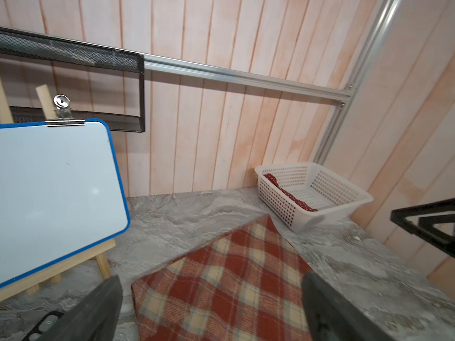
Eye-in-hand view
How far forward of the tool tip is the whiteboard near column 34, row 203, along the tool axis? Round it.
Answer:
18 cm
Estimate the straight-line distance from the gripper tips to the cloth near column 226, row 293. Round it.
Answer:
34 cm
Horizontally speaking, is the whiteboard right of the tool tip? Return a boolean.
Answer:
False
